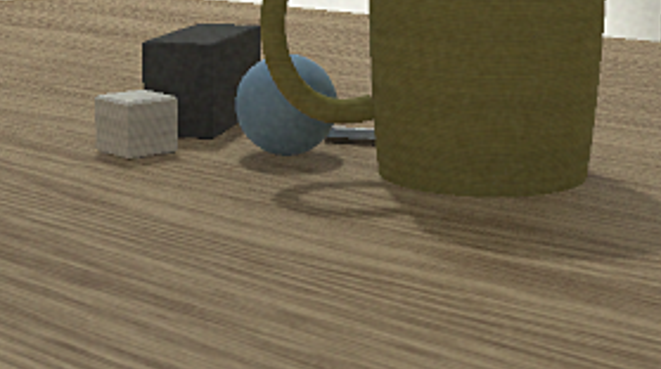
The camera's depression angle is 13°.
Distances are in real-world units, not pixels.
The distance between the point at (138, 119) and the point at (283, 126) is 6 centimeters.
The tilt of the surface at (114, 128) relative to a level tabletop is 90°.
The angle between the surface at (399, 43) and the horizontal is 88°.
